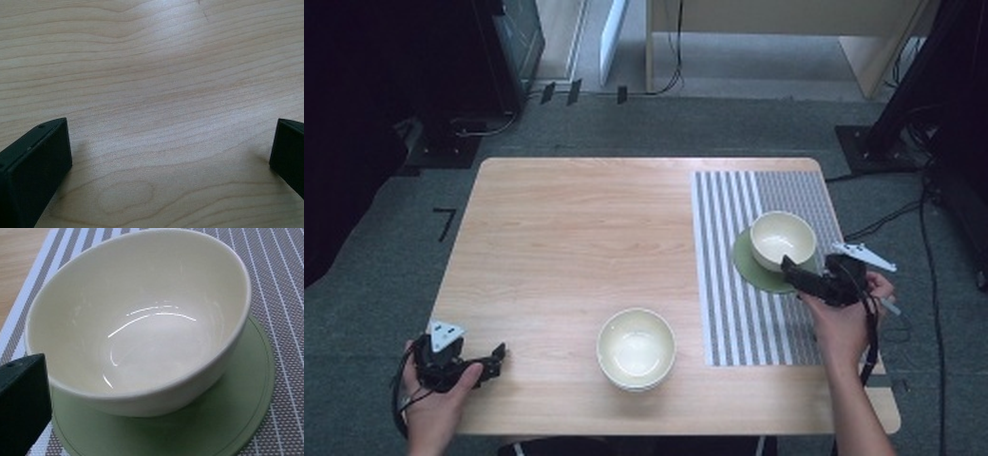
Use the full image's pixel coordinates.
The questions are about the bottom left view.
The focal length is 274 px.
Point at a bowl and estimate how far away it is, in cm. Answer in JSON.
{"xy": [146, 313], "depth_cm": 20.6}
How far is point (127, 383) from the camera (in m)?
0.18
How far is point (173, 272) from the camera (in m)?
0.19
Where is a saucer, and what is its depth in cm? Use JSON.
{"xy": [209, 433], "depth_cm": 15.8}
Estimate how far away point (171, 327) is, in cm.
19.8
